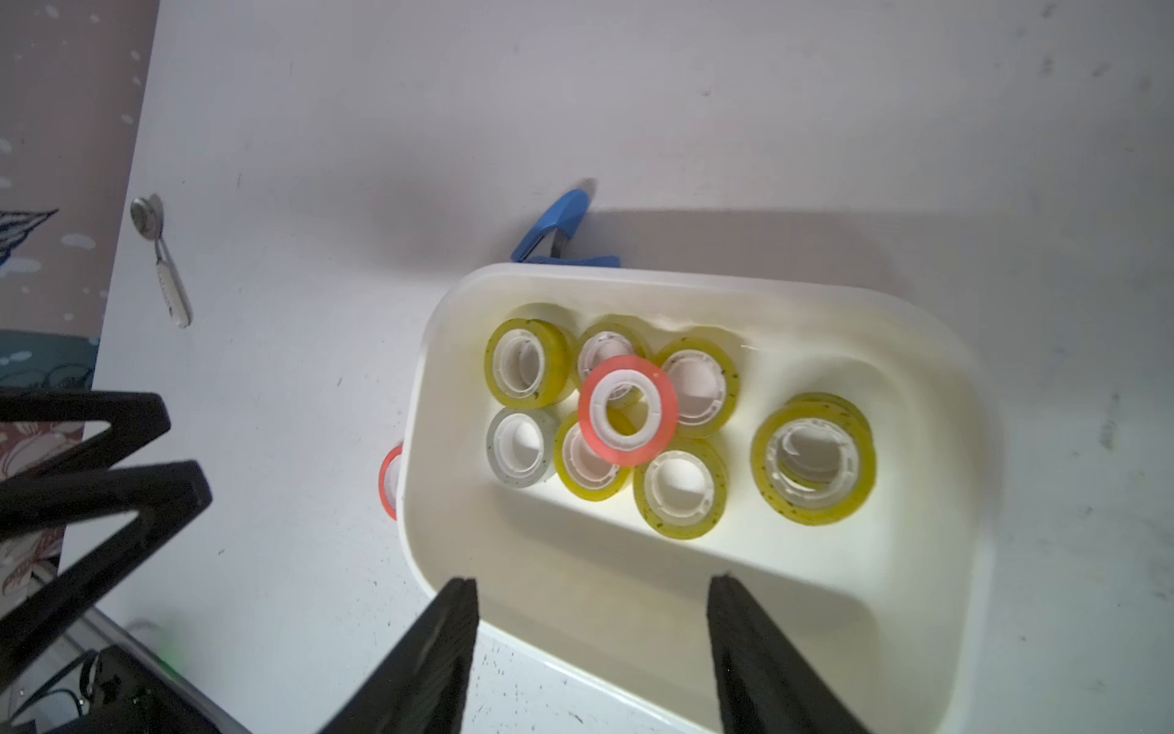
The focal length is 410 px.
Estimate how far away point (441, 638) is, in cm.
7.6
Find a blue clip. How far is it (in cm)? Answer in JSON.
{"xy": [556, 225], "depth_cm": 25.2}
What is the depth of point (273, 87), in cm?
40.6
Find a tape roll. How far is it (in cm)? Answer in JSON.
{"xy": [813, 452], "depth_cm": 19.1}
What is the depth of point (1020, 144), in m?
0.187
